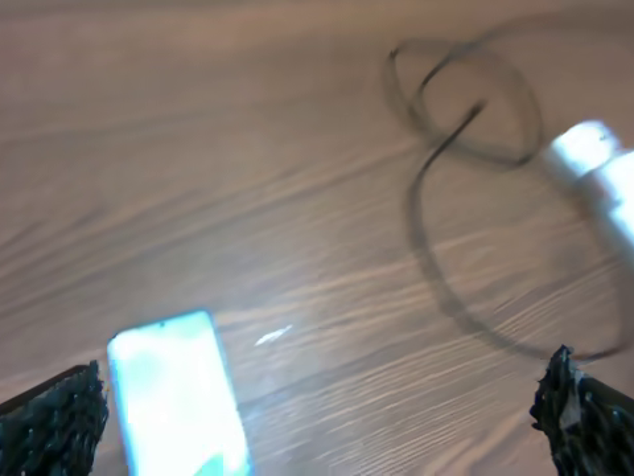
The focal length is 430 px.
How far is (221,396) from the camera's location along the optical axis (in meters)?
0.317

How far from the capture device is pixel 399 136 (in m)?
0.482

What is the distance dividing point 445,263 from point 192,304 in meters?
0.240

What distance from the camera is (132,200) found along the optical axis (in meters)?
0.376

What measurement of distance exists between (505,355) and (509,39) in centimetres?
46.6

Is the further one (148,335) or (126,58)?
(126,58)

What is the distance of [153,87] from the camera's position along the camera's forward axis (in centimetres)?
43.6

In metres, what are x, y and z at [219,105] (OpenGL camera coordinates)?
(-0.101, 0.138, -0.445)

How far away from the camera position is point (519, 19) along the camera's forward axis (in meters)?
0.649

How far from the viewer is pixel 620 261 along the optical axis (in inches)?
18.72

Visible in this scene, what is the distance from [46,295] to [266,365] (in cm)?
17.8

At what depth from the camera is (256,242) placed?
1.264ft

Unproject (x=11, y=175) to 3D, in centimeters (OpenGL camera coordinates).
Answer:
(-26.3, 5.4, -36.0)

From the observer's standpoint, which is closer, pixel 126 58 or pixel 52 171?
pixel 52 171

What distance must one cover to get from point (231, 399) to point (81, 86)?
1.097 feet

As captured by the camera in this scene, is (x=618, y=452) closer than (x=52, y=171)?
Yes

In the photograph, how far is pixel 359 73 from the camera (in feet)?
1.689
